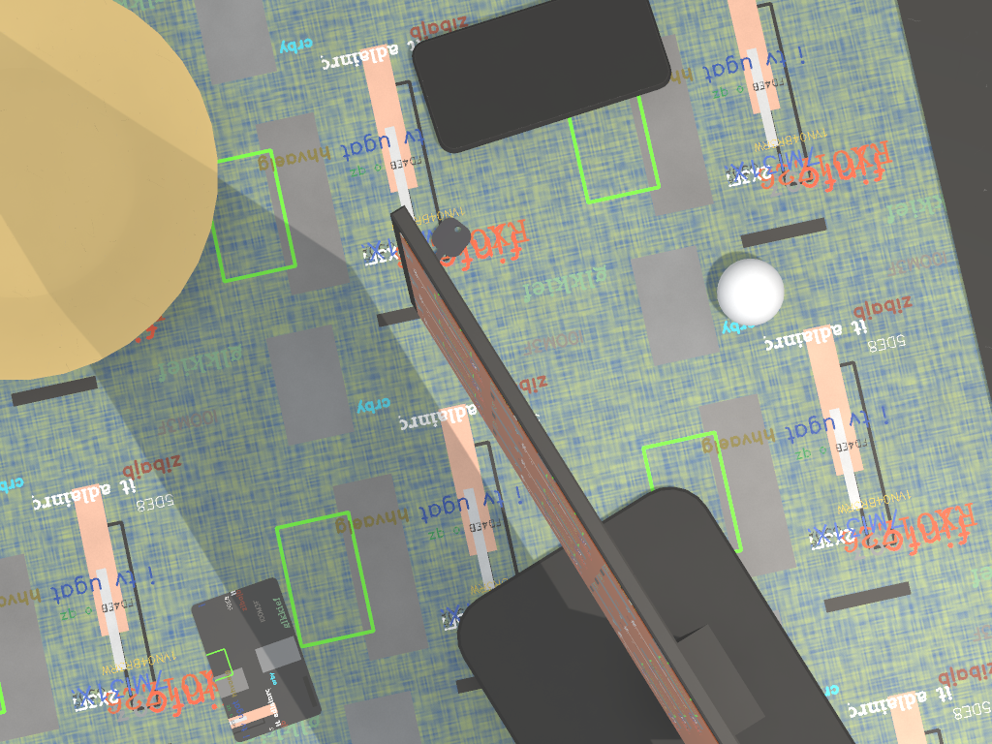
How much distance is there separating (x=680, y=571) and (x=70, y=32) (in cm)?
48.8

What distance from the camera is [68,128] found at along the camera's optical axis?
6.525 ft

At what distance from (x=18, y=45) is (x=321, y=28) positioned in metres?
0.182

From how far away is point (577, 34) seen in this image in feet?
6.527

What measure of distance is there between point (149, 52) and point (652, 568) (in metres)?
0.430

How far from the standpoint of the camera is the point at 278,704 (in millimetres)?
1956

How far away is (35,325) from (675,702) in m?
0.508

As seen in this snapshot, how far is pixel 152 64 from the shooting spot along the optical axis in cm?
197.8

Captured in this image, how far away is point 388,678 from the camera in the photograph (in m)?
1.958

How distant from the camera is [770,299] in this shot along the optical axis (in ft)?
6.380

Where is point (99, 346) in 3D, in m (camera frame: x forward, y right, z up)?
(1.958, -0.235, 0.015)

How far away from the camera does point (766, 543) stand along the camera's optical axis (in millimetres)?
1965

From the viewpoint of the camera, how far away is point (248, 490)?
1970 mm

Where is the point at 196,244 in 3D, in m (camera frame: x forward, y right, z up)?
(1.963, -0.178, 0.076)
